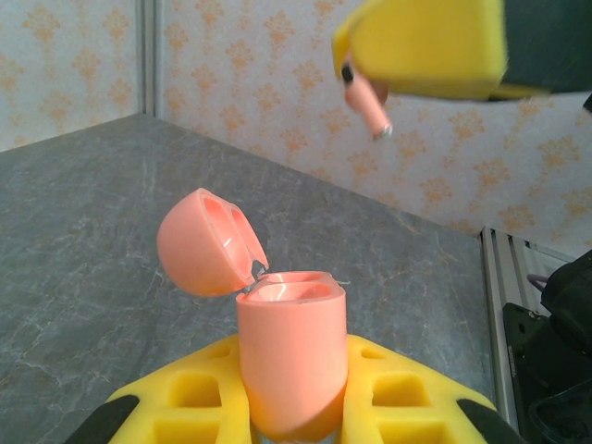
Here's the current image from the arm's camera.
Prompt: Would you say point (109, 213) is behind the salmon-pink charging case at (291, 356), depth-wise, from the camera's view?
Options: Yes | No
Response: Yes

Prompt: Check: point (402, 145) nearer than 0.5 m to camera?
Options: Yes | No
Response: No

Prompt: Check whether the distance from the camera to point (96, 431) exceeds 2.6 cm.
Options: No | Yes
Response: Yes

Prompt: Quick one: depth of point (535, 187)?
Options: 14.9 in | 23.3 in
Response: 23.3 in

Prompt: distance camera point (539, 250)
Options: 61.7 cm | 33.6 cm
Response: 61.7 cm

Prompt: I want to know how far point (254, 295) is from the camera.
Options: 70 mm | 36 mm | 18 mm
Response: 70 mm

